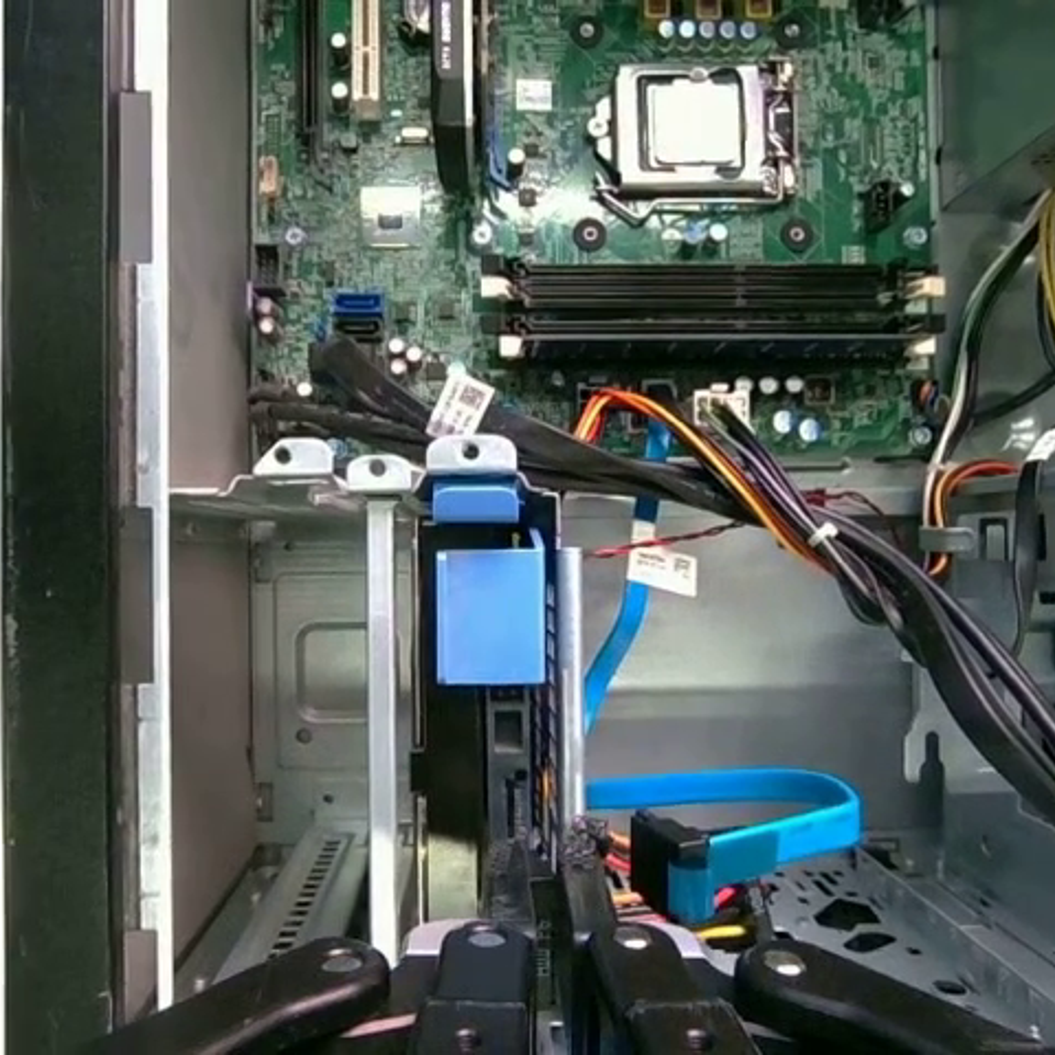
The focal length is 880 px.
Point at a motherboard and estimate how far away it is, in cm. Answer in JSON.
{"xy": [561, 198], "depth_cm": 31.0}
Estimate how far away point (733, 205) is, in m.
0.310
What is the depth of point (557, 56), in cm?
31.2
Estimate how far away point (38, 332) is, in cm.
15.0
